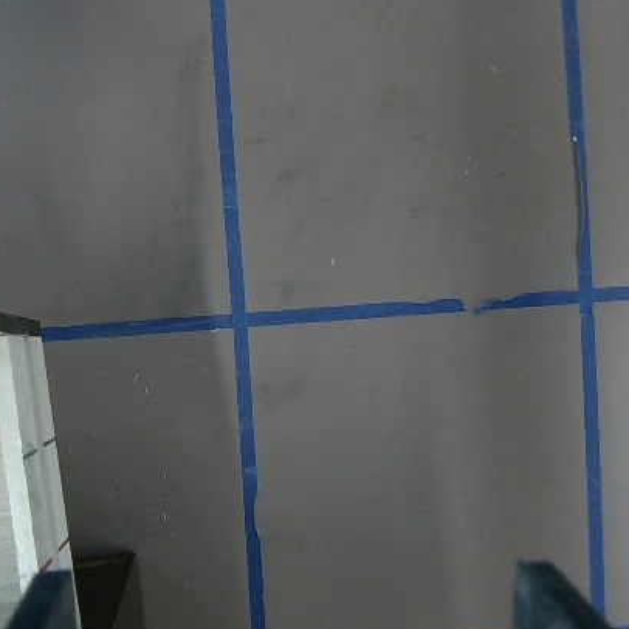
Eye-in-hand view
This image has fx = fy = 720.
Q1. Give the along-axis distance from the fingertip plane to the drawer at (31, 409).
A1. About 18.3cm

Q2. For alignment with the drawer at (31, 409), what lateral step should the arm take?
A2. 11.1cm to the left

